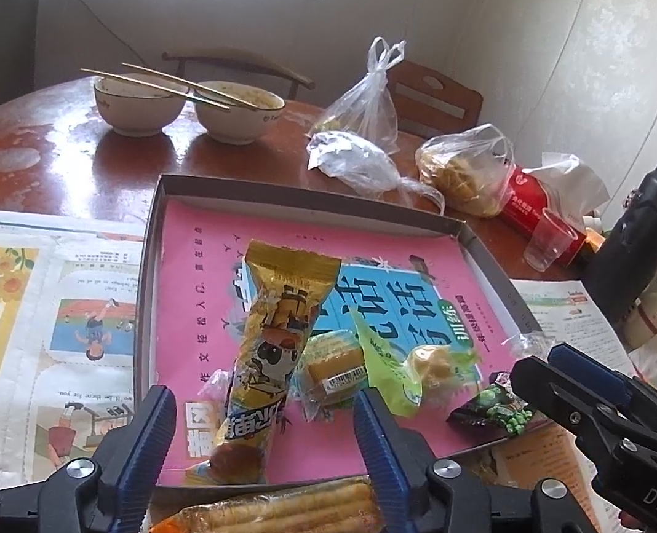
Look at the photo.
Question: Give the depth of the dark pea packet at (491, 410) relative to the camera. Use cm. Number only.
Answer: 20.3

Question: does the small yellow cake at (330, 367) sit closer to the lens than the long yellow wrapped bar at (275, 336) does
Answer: no

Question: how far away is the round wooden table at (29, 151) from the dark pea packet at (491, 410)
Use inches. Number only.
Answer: 18.7

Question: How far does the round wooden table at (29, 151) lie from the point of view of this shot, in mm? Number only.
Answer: 298

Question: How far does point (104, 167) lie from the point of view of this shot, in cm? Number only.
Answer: 31.6

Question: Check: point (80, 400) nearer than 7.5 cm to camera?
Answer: no

